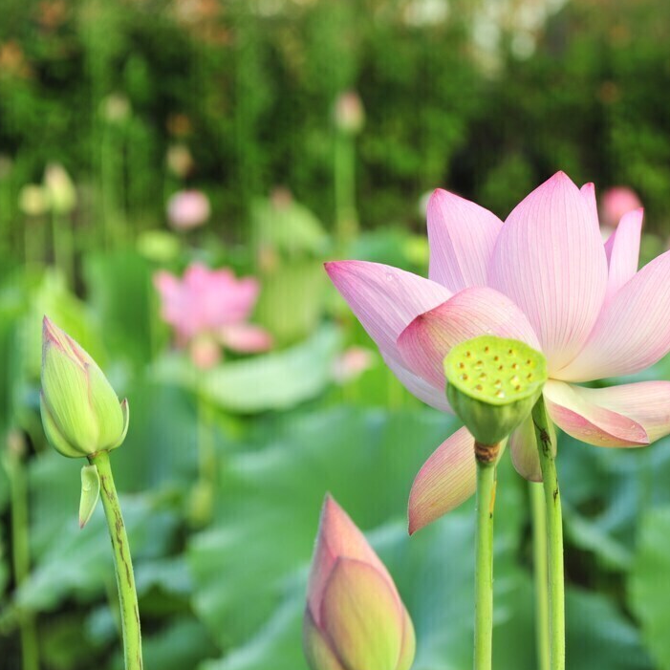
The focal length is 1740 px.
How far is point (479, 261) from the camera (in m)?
0.976
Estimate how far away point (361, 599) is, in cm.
93.9
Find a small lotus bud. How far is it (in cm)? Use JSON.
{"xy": [354, 614], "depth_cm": 93.7}
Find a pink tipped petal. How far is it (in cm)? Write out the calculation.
Location: (553, 266)
Endpoints: (547, 182), (560, 364)
Apparent span = √((560 - 547)² + (364 - 182)²) = 182 px
Actual span ≈ 10.1 cm
Depth = focal length · actual span / apparent span = 1740 · 10.1 / 182 = 96.6 cm
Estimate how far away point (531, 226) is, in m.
0.945
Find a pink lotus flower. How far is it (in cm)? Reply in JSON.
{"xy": [542, 313], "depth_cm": 95.4}
